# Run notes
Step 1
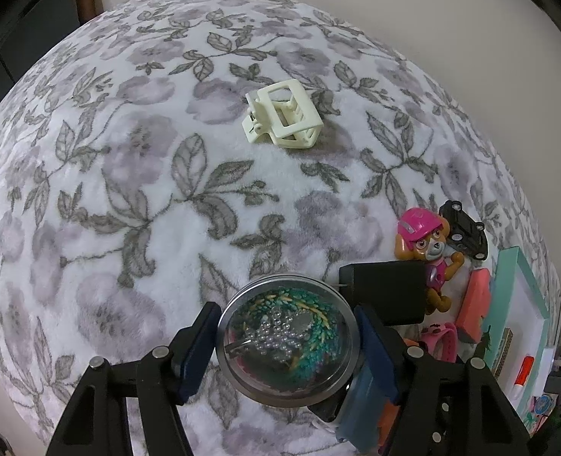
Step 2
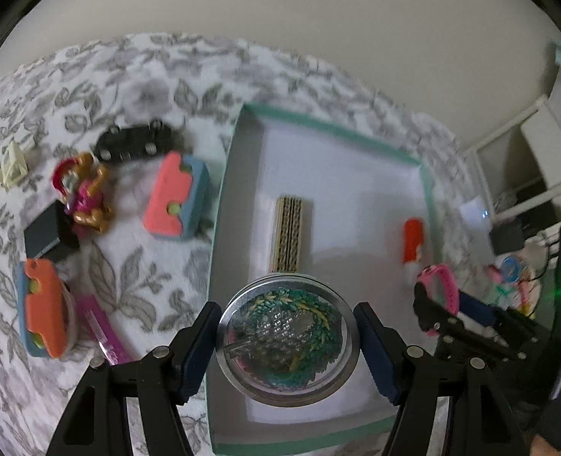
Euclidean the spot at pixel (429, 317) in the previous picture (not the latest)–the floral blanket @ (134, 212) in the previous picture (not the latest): 23.3 centimetres
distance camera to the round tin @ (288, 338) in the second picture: 9.4 centimetres
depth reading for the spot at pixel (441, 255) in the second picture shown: 21.2 centimetres
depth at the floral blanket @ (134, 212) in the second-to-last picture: 13.3 centimetres
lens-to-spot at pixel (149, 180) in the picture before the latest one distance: 14.1 centimetres
